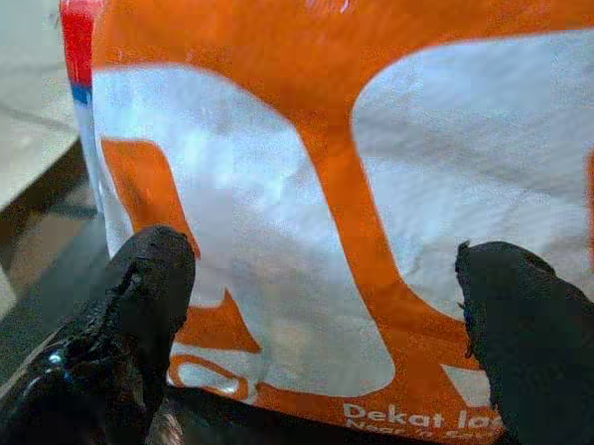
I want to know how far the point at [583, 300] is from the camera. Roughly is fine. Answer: Roughly 7 centimeters
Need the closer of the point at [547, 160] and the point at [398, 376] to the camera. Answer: The point at [547, 160]
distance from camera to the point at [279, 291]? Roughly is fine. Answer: Roughly 19 centimeters
